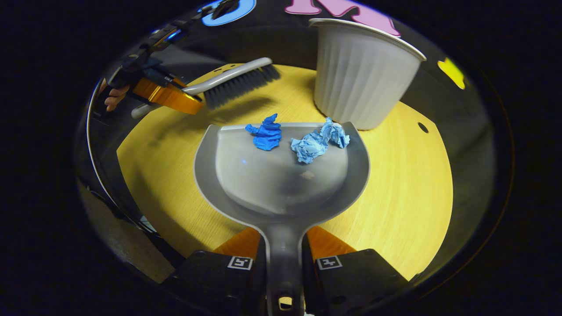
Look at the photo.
How far is pixel (232, 154) from me, looking through this camera?
A) 18 cm
B) 12 cm
C) 8 cm
D) 26 cm
A

which is deeper pixel (204, 138) or pixel (243, 249)
A) pixel (243, 249)
B) pixel (204, 138)
B

How far off is pixel (400, 128) from whoever took this picture?
A) 8 cm
B) 49 cm
C) 15 cm
D) 27 cm
D

Please determine whether pixel (338, 153) is closer to the camera than pixel (236, 113).
A) No
B) Yes
B

Please report the distance between the lens and pixel (223, 118).
A) 30 cm
B) 59 cm
C) 15 cm
D) 119 cm
A

